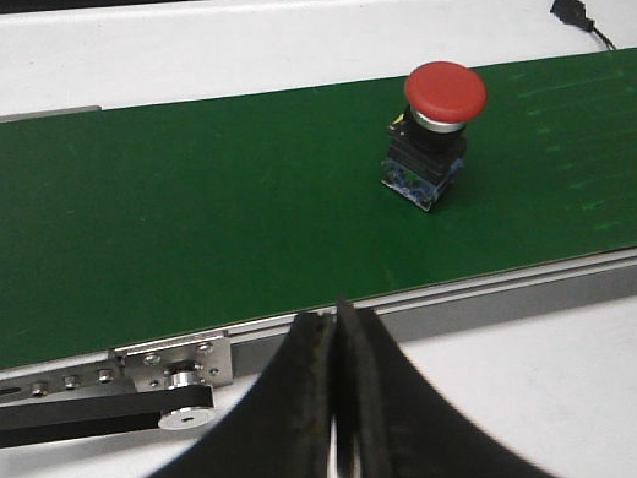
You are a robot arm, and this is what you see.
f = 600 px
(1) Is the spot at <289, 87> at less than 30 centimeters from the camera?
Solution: No
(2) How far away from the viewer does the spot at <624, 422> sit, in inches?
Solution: Approximately 13.7 inches
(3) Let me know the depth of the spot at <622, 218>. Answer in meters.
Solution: Approximately 0.337 meters
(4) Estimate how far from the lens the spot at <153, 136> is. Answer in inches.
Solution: Approximately 13.7 inches
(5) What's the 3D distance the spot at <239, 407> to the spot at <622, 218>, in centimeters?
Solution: Approximately 31.5 centimeters
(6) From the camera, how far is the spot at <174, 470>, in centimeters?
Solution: Approximately 6.7 centimeters
